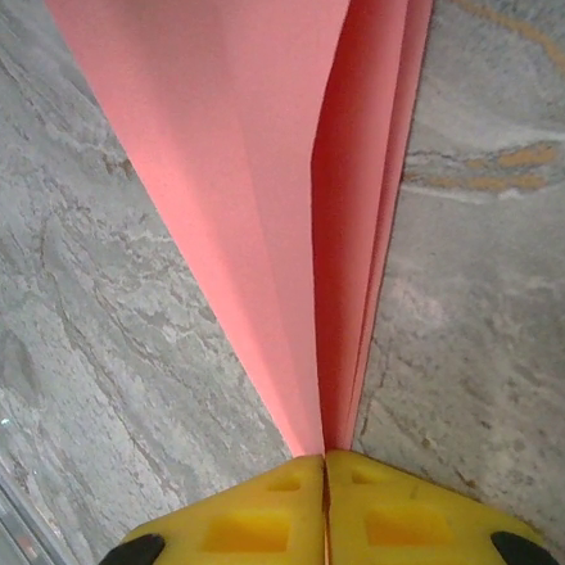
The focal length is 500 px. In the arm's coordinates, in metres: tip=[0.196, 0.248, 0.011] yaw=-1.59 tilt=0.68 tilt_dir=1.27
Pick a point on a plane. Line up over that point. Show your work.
Plane: pixel (284, 175)
Spot straight below the gripper: (334, 476)
Offset right in the image ≈ -0.008 m
Offset up in the image ≈ 0.056 m
Image right, in the arm's axes = (cos(yaw), sin(yaw)) = (cos(-1.59), sin(-1.59)) = (-0.019, -1.000)
Image up, in the arm's axes = (-sin(yaw), cos(yaw)) = (1.000, -0.019)
Move = offset right * image right + offset up * image up = -0.008 * (-0.019, -1.000) + 0.056 * (1.000, -0.019) = (0.056, 0.007) m
New position = tip + move = (0.196, 0.248) + (0.056, 0.007) = (0.252, 0.255) m
Distance to move = sqrt(0.056^2 + 0.007^2) = 0.056 m
Lined up to begin with (within 0.02 m)? 0.056 >= 0.02, so no
